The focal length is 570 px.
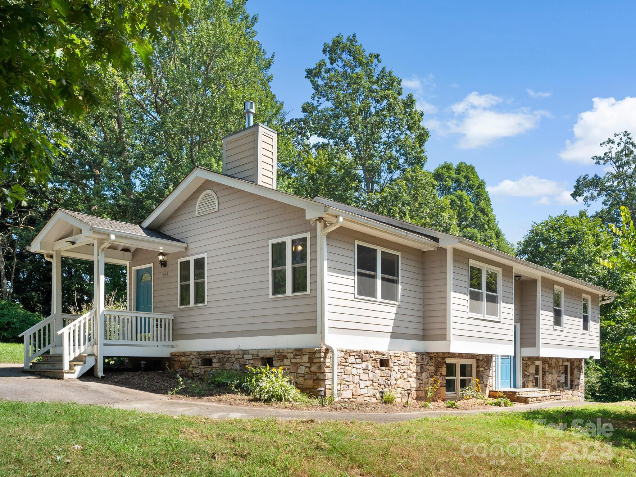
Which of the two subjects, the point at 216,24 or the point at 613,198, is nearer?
the point at 216,24

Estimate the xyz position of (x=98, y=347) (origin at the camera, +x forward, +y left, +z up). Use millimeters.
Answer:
(13570, 5213, -2579)

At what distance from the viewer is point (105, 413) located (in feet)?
26.8

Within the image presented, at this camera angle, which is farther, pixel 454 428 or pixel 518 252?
pixel 518 252

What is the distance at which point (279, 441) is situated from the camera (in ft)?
23.0

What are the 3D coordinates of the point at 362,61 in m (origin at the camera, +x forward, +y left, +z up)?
(33.91, -2.65, 10.48)

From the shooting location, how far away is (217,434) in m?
7.20

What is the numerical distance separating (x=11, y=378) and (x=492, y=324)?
38.9 feet

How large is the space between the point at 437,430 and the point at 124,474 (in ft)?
15.1

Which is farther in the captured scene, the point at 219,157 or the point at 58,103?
the point at 219,157

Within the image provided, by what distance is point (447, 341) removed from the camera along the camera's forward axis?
14.0 metres

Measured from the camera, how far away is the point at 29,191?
27.9 m

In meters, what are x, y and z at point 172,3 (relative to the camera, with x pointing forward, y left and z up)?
(5.47, 1.39, 2.25)

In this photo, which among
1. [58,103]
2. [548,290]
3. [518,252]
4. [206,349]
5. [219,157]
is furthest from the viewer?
[518,252]

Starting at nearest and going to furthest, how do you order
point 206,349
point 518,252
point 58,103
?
point 58,103 < point 206,349 < point 518,252

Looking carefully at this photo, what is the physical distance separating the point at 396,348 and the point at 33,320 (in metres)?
18.1

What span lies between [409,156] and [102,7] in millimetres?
27914

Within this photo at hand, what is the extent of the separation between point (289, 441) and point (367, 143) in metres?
26.9

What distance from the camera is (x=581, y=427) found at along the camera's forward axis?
10125mm

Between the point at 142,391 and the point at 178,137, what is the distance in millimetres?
16266

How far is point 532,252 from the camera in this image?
30938mm

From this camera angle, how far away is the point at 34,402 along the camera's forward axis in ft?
29.6

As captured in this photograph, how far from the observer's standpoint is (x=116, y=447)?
6391mm
